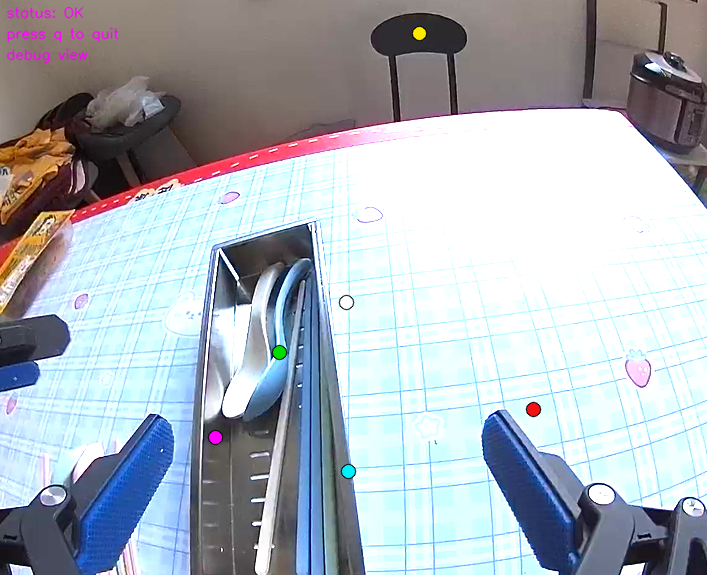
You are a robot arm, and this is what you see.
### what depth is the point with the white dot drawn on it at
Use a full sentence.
The range from the camera to the point with the white dot drawn on it is 30.5 centimeters.

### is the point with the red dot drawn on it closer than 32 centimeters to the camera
yep

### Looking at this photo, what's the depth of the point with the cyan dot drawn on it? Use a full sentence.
Along the camera's viewing axis, the point with the cyan dot drawn on it is 18.2 centimeters out.

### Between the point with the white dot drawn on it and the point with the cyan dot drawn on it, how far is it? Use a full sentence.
Straight-line distance, the point with the cyan dot drawn on it to the point with the white dot drawn on it: 14.8 centimeters.

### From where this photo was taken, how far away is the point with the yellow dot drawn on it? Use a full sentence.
The camera sees the point with the yellow dot drawn on it at a depth of 81.2 centimeters.

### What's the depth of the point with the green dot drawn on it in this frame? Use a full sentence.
In camera coordinates, the point with the green dot drawn on it has a depth of 25.4 centimeters.

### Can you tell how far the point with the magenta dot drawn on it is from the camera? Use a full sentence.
In this image, the depth of the point with the magenta dot drawn on it is roughly 22.3 centimeters.

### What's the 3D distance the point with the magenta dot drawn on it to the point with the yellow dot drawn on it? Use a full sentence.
The distance of the point with the magenta dot drawn on it from the point with the yellow dot drawn on it is about 98.2 centimeters.

